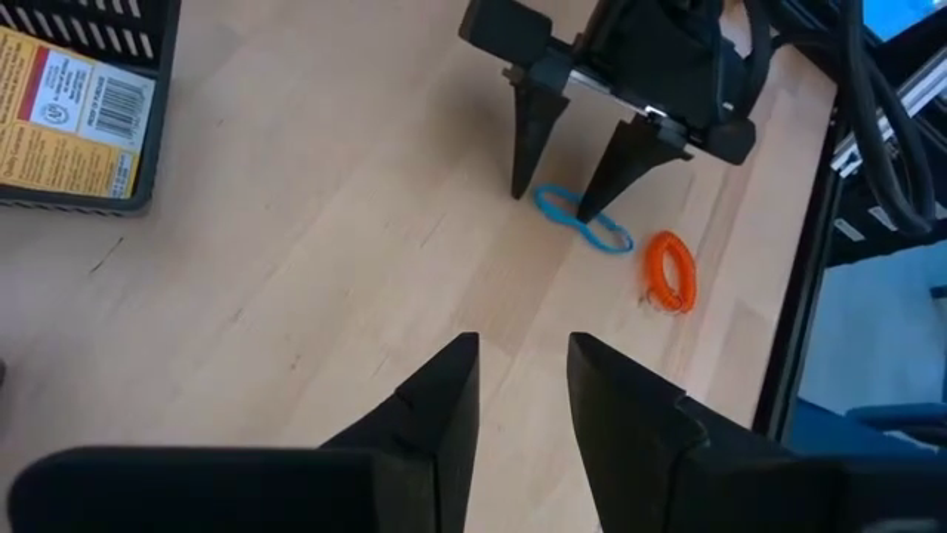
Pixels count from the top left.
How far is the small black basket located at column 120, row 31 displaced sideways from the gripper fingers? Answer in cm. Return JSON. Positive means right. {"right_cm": -18.5}
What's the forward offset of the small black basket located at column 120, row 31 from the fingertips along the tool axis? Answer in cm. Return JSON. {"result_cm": 16.0}
